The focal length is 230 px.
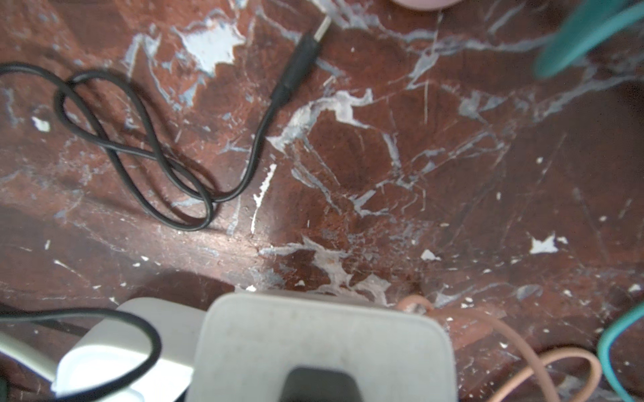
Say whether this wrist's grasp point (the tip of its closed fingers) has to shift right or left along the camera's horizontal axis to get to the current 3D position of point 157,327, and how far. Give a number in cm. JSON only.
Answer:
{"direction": "left", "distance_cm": 6.7}

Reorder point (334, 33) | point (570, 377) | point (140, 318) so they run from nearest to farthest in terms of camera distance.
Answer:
1. point (334, 33)
2. point (140, 318)
3. point (570, 377)

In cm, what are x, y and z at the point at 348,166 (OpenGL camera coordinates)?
(1.4, 1.4, -9.3)

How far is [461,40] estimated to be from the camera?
7.9cm

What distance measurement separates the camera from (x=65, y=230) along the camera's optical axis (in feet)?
0.349

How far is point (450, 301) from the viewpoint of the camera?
0.365ft

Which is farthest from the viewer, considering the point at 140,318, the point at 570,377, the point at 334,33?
the point at 570,377

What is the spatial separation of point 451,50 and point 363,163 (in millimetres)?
47

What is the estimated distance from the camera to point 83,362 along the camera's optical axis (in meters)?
0.090

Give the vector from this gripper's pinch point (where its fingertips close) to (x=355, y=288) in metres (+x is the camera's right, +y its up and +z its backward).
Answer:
(0.021, 0.011, -0.017)

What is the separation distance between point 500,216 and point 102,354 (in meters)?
0.171

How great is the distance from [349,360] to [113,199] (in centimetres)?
11.5

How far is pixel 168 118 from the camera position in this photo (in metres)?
0.090

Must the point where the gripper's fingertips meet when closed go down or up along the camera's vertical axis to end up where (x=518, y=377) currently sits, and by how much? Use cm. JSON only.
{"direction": "down", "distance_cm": 3.8}

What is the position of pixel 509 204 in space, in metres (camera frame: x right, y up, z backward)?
(0.083, -0.001, -0.096)

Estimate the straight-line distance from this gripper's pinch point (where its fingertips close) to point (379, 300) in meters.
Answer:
0.038

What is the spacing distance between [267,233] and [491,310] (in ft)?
0.379

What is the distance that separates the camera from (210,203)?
0.098m

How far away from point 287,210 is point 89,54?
3.60 inches

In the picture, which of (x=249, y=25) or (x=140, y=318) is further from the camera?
(x=140, y=318)

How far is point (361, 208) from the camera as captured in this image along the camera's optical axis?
0.098m

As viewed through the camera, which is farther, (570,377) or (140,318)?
(570,377)

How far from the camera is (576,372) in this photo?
0.397 ft

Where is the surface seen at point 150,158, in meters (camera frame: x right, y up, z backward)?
(-0.068, 0.017, -0.094)

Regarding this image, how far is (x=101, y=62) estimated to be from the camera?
8.4 cm

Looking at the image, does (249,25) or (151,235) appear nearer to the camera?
(249,25)
